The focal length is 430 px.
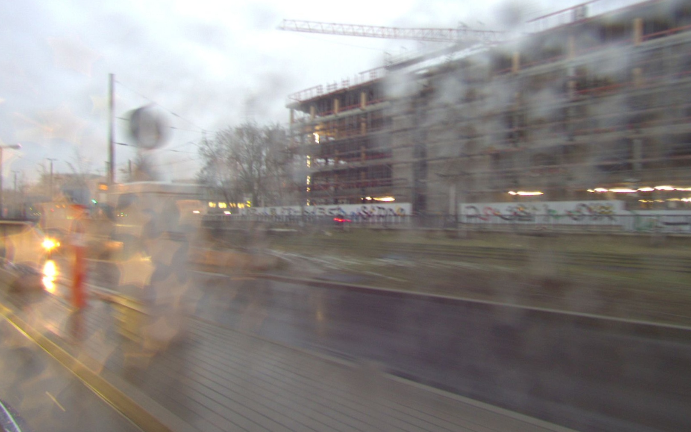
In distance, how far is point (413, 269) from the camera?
12.7 metres

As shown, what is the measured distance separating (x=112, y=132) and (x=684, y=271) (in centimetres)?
2822

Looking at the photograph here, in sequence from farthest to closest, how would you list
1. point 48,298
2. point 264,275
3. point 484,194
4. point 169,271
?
1. point 484,194
2. point 169,271
3. point 264,275
4. point 48,298

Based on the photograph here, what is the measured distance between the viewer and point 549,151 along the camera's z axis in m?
41.3

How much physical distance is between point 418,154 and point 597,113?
67.8 feet

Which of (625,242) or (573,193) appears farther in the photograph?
(573,193)

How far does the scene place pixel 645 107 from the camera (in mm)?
39112

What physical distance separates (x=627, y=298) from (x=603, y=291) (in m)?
0.65

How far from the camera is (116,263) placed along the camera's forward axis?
20060mm

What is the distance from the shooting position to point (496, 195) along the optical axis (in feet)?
145

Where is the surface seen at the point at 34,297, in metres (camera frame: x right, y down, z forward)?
(-5.80, 1.48, 8.07)

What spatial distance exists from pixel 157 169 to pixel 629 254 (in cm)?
2269

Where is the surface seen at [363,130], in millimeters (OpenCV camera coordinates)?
(2626, -11655, 59590)

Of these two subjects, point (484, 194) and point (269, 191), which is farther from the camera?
point (484, 194)

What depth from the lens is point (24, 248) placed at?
8490 millimetres

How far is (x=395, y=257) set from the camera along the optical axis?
16.4 m

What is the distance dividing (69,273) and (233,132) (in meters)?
9.18

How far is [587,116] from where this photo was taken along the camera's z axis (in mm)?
42628

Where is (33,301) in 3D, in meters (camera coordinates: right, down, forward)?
(-5.96, 1.58, 8.25)

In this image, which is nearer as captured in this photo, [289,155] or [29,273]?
[29,273]

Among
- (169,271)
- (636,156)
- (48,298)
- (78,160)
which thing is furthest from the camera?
(636,156)

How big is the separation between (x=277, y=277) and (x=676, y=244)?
20017 millimetres

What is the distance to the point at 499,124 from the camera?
4657 cm
